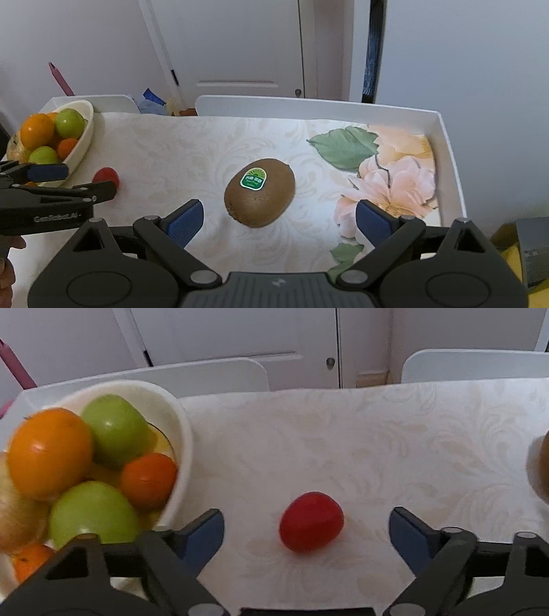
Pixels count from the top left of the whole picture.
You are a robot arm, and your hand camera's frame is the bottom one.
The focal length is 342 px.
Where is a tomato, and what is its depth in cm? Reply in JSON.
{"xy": [310, 521], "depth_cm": 17.1}
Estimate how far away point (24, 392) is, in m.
0.266
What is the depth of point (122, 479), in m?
0.180
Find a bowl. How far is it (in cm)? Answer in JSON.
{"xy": [174, 422], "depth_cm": 22.5}
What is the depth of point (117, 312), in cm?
109.2
